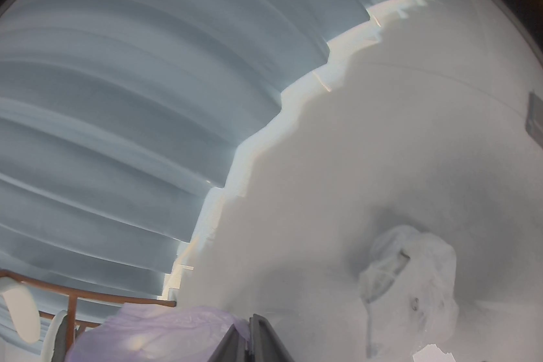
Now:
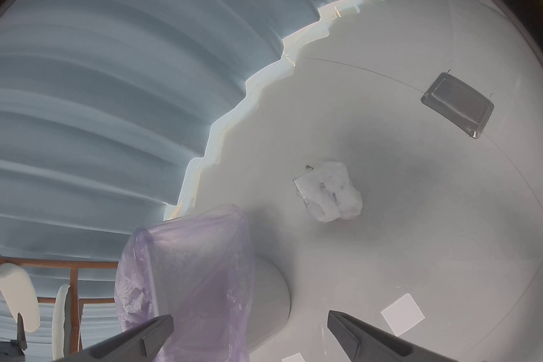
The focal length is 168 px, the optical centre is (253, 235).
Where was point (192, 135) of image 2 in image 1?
[212, 160]
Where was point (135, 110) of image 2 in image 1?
[139, 126]
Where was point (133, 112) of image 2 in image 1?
[135, 129]
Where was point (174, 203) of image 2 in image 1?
[187, 240]
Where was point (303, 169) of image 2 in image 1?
[376, 230]
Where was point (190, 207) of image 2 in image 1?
[206, 245]
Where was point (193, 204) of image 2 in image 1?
[209, 246]
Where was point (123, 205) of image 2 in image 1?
[132, 235]
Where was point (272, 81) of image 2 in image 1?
[316, 92]
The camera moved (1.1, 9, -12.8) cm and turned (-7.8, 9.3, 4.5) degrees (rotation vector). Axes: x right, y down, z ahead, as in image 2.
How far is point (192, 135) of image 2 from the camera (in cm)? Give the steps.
Match in image 1: (212, 160)
Lens distortion: too large to triangulate
Depth ≈ 48.5 cm
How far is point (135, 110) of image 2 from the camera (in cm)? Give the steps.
Match in image 1: (139, 126)
Lens distortion: too large to triangulate
Depth ≈ 33.5 cm
